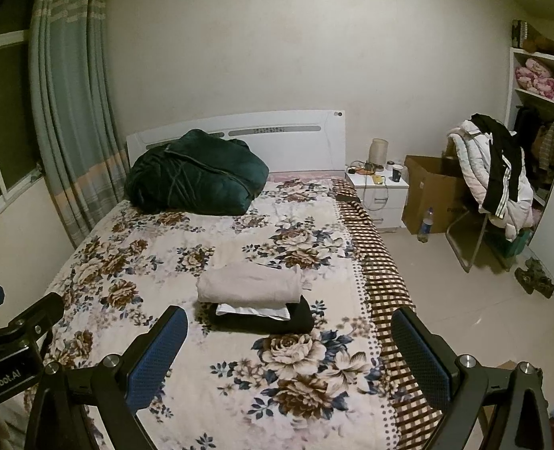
Q1. Compute the norm of the vector from the surface at column 140, row 226 to the cardboard box located at column 429, row 194. [centimetres]
Answer 'N/A' if you can't see it.
A1. ~181 cm

Q2. How far is the surface at column 261, row 74 from the floral bed located at column 218, row 245, in centimetres? Answer 'N/A' if you can't see it.
A2. I'd say 114 cm.

Q3. Checking: how far is the dark green quilt from my camera right now, in centimetres? Answer 'N/A' if you can't see it.
A3. About 124 cm from the camera.

Q4. What's the camera's distance to the nightstand, in centimetres? Answer 'N/A' if you can't see it.
A4. Close to 151 cm.

Q5. How far away from the viewer does the surface at column 317, row 155 sit, in centimetres?
A5. It's about 163 cm away.

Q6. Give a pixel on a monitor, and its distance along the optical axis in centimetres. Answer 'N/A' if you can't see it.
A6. N/A

Q7. Which one is closer up, the surface at column 175, row 42 or the surface at column 193, row 398?
A7. The surface at column 193, row 398 is closer to the camera.

